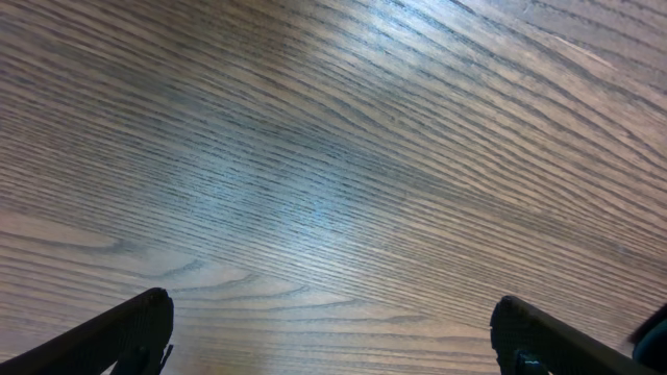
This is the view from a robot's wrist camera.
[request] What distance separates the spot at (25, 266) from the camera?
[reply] Its depth is about 180mm.
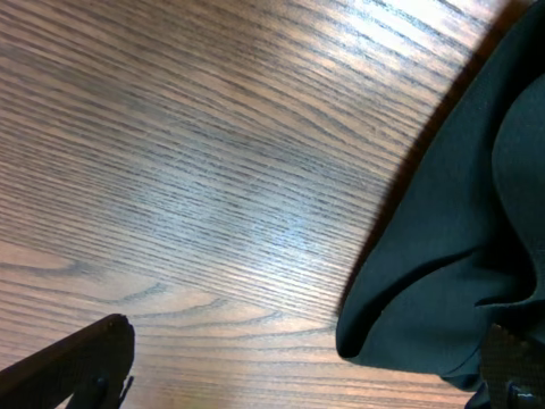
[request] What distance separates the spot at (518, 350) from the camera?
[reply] Its depth is about 74mm.
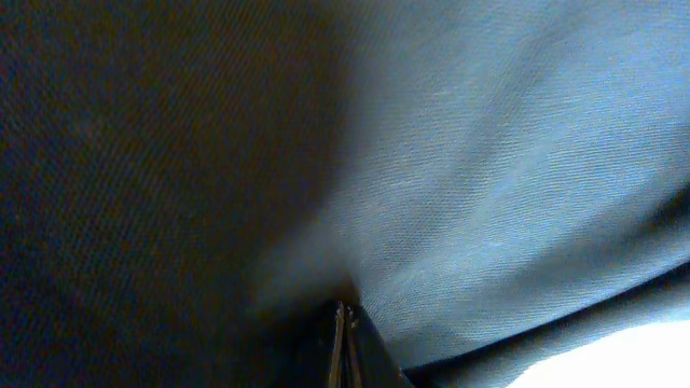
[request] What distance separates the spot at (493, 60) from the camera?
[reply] Its depth is about 82mm.
